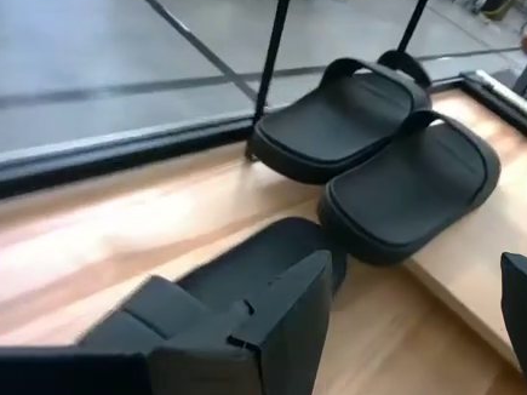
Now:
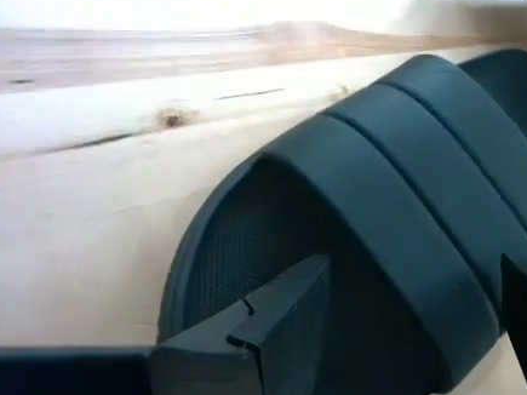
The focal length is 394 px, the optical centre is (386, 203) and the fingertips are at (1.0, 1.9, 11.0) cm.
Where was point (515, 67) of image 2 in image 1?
[288, 230]
